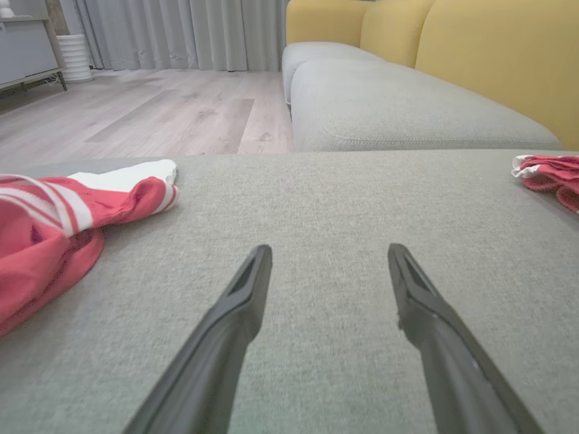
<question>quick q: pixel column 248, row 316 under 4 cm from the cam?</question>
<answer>No.</answer>
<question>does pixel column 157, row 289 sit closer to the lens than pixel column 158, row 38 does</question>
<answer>Yes.</answer>
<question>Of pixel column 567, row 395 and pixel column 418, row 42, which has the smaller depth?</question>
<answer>pixel column 567, row 395</answer>
